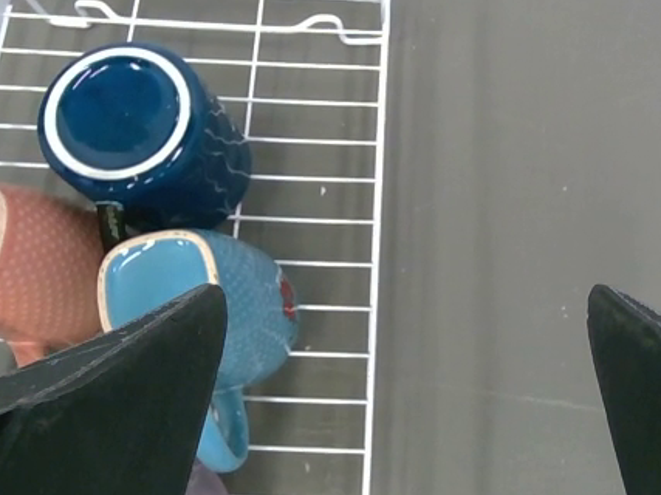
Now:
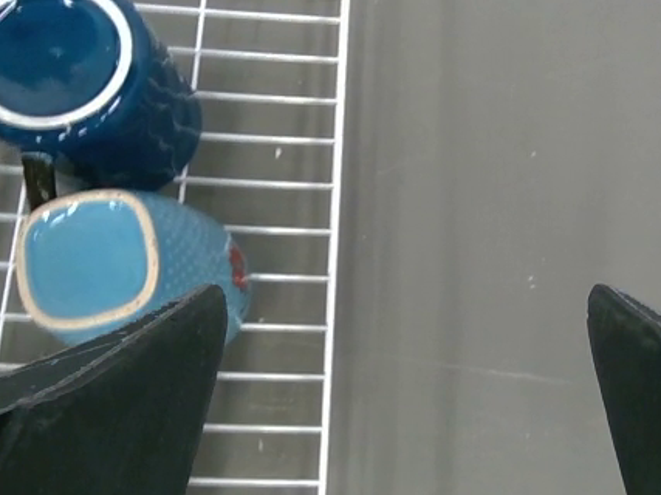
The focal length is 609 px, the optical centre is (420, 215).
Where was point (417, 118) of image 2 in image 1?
[452, 156]
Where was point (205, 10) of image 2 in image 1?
[256, 62]
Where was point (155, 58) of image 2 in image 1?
[210, 110]
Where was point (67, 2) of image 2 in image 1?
[134, 67]
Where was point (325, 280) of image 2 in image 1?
[368, 311]
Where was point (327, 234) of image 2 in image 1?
[369, 267]
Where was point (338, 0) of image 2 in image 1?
[377, 48]
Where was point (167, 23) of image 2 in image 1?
[223, 75]
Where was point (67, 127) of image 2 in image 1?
[135, 178]
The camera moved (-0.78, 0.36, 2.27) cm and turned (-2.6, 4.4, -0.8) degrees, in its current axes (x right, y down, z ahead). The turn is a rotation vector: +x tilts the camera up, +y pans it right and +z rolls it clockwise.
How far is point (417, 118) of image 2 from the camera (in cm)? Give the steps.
Same point in image 1: (452, 156)
Lens distortion: small
Corrected for the turn = (452, 156) rotated by (2.6, -4.4, 0.8) degrees = (406, 128)
Shift in x = 406 - 417 = -11 px
Pixels from centre = 406 - 420 = -14 px
Depth = (focal length * move right - pixels from centre * move ahead) / shift = (609 * (-0.78) - (-14) * 2.27) / (-11) = (-475.02 - (-31.78)) / (-11) = -443.24 / (-11) = 40.3 cm
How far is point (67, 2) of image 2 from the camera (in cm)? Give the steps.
Same point in image 1: (134, 67)
Lens distortion: small
Corrected for the turn = (134, 67) rotated by (2.6, -4.4, 0.8) degrees = (73, 26)
Shift in y = 26 - 2 = 24 px
Pixels from centre = 26 - 215 = -189 px
Depth = (focal length * move down - pixels from centre * move ahead) / shift = (609 * 0.36 - (-189) * 2.27) / 24 = (219.24 - (-429.03)) / 24 = 648.27 / 24 = 27.0 cm
